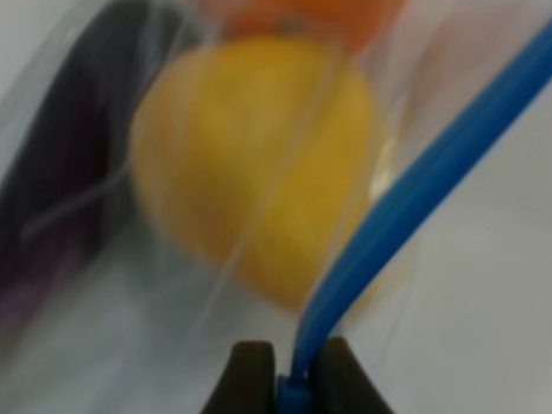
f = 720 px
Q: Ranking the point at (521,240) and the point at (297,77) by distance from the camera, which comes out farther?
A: the point at (297,77)
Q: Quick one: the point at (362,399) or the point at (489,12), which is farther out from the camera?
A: the point at (489,12)
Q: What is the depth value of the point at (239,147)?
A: 241 mm
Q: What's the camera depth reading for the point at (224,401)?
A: 98 mm
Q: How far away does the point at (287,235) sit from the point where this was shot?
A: 235 mm
